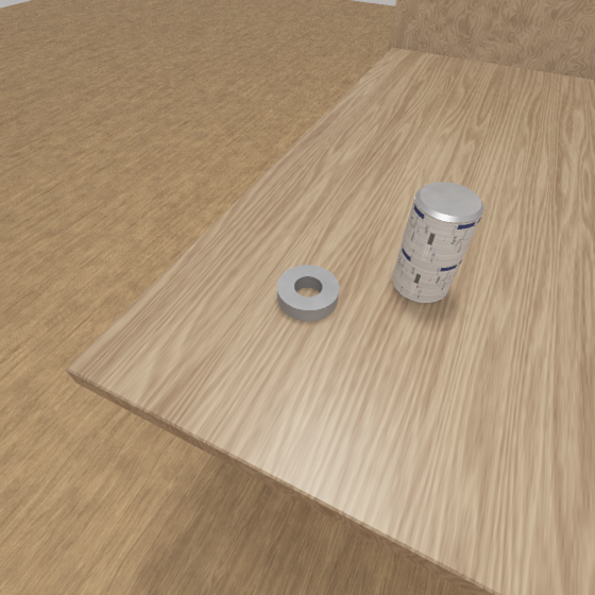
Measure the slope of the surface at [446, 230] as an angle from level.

90°

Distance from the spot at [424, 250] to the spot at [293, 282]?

14.4 cm

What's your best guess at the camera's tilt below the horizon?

48°

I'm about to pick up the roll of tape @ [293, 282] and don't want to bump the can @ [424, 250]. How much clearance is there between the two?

6.8 cm

